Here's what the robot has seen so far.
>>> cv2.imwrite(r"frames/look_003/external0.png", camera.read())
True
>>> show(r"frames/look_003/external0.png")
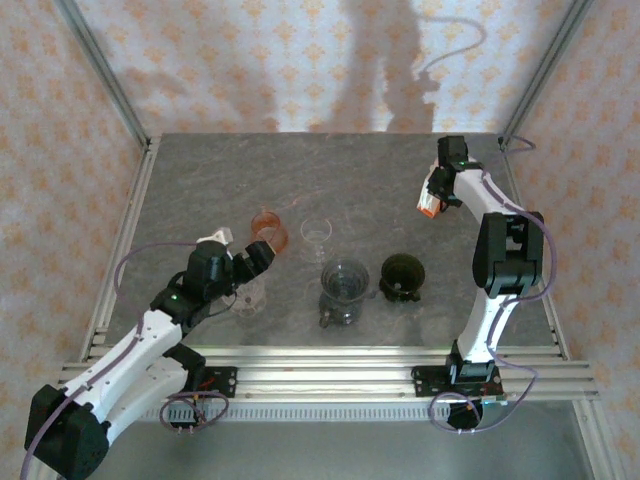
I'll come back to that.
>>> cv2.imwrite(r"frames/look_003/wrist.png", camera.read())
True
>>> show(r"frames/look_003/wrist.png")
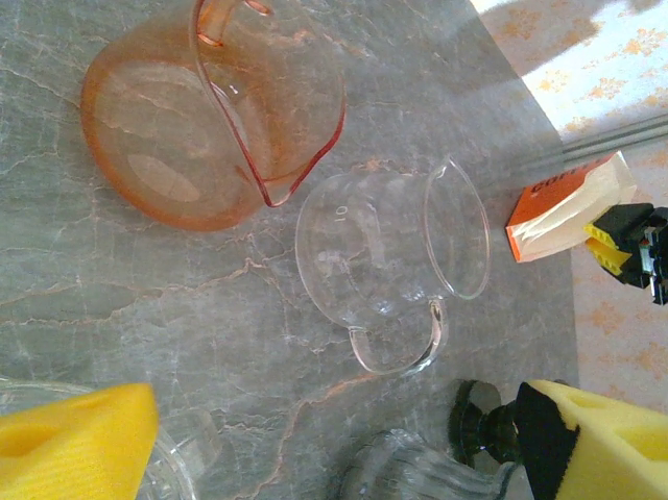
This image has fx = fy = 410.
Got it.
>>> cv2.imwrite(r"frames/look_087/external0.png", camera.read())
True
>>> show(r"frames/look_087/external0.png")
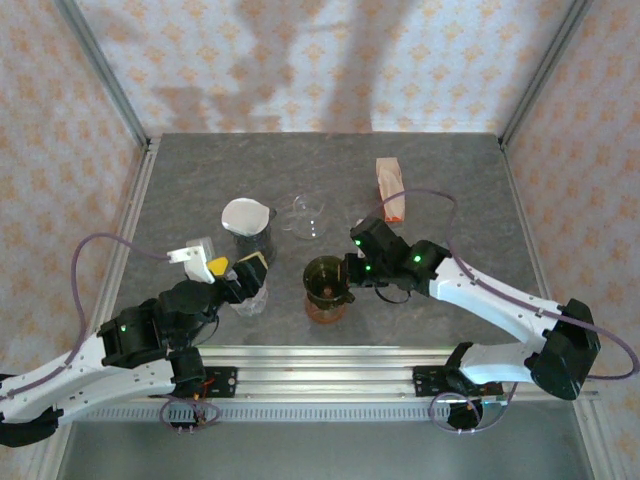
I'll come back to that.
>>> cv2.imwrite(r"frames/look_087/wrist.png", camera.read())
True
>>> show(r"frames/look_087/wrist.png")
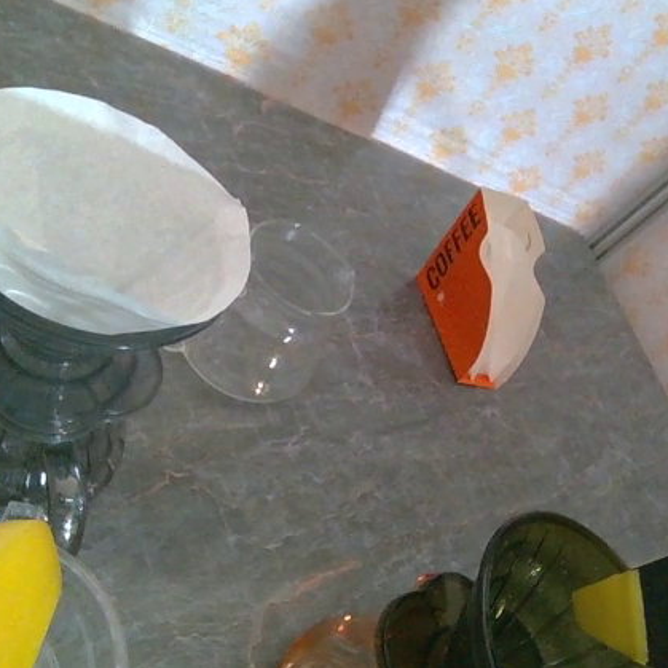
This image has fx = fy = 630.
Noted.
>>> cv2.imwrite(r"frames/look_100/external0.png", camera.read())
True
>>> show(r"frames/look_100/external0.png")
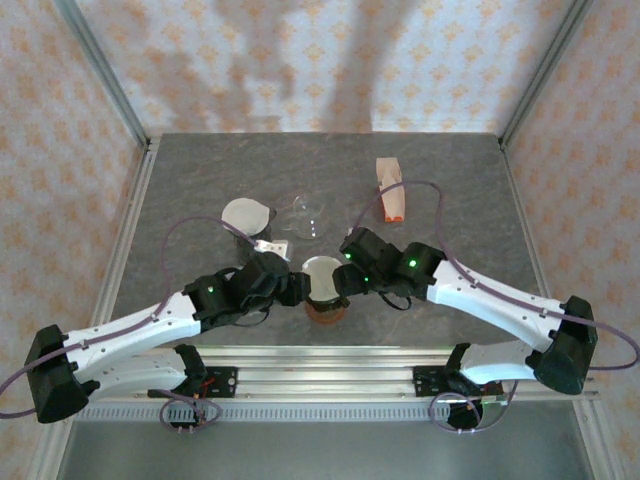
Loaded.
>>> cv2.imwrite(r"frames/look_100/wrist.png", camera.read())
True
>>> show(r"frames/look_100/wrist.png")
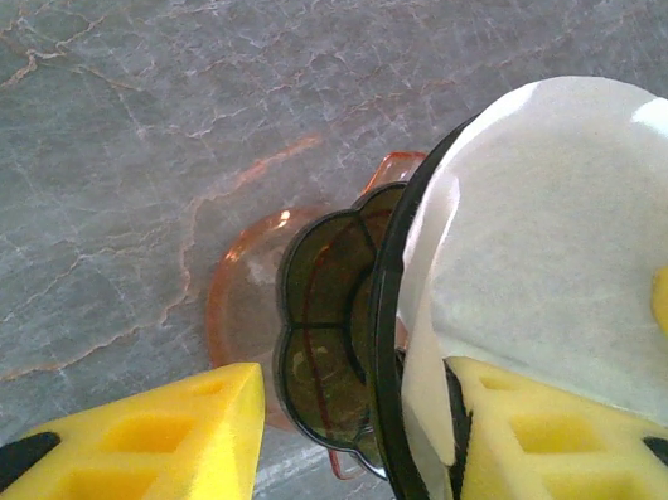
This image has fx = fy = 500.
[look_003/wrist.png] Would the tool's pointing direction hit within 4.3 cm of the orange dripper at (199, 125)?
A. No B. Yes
A
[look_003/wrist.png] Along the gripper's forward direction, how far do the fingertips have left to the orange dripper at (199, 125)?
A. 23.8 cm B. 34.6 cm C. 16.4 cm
C
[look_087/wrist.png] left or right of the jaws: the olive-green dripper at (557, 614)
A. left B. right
B
